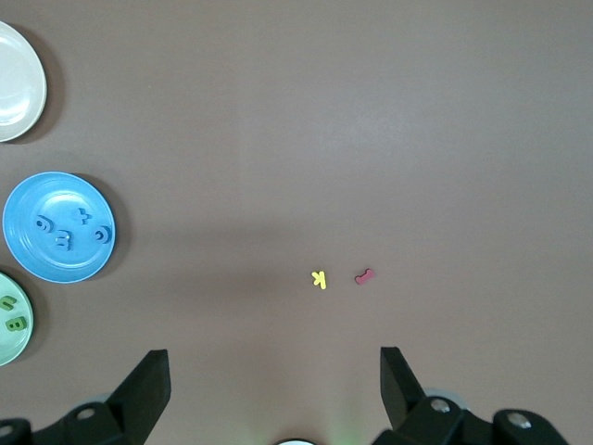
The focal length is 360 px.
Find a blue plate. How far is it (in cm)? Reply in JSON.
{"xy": [58, 224], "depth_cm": 63.8}
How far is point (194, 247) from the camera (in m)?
0.649
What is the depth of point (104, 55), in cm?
60.2
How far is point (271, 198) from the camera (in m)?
0.634
